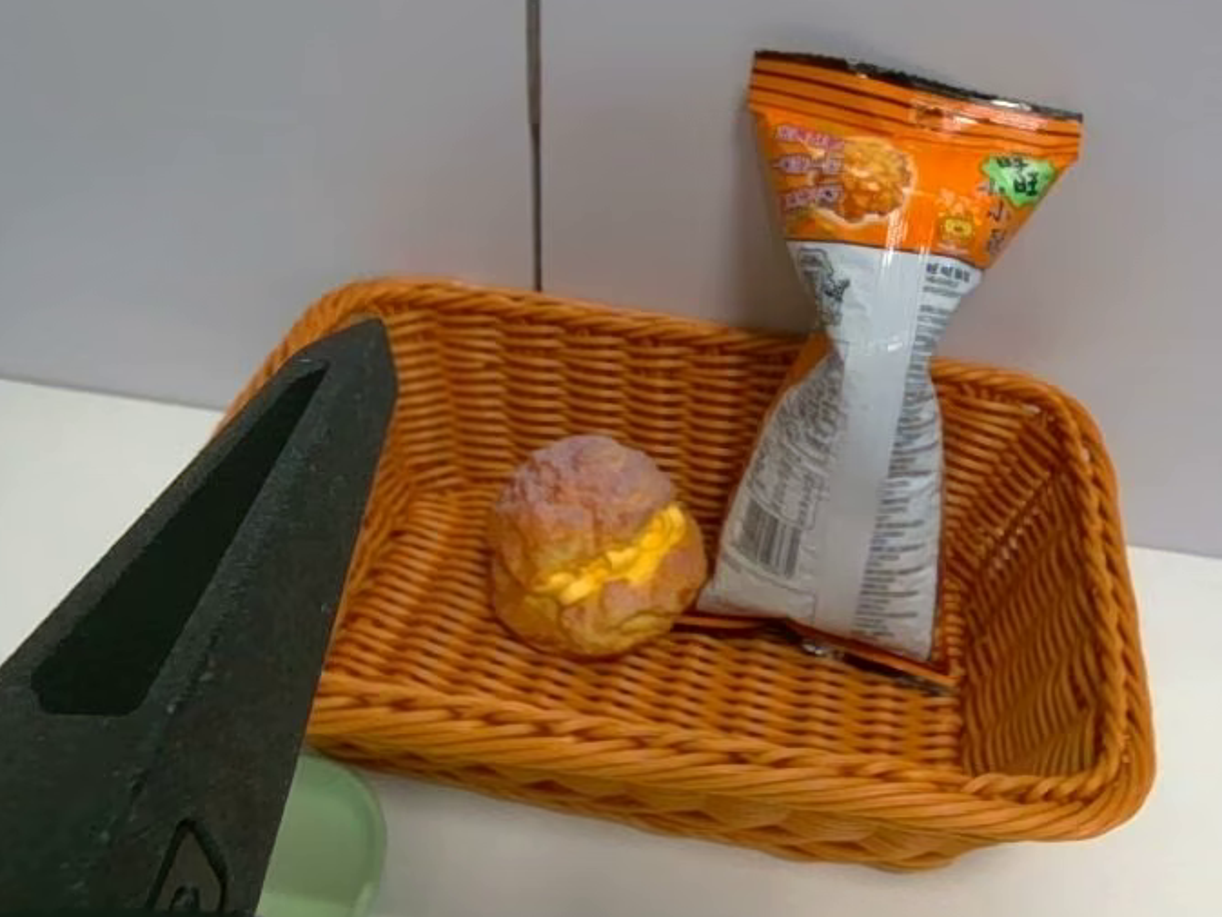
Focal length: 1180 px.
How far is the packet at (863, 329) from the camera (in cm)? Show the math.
Real size ≈ 18.6 cm
Opposite edges: (794, 623), (923, 78)
Size in the image = sqrt((923 - 794)^2 + (623 - 78)^2) = 560 px
Depth = focal length * real size / size in the image = 1180 * 18.6 / 560 = 39.2 cm
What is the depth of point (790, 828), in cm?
36.6
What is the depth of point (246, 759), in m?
0.081
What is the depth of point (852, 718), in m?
0.413
